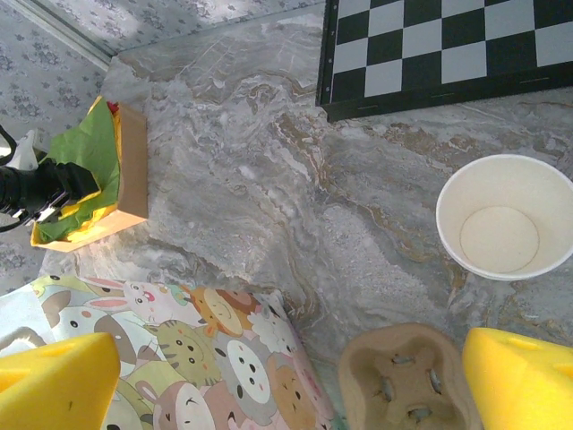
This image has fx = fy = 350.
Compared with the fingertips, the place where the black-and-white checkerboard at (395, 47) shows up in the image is higher.
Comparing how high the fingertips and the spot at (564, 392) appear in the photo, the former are higher.
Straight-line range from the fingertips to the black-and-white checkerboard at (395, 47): 15.2 inches.
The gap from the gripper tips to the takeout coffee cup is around 11.7 inches.
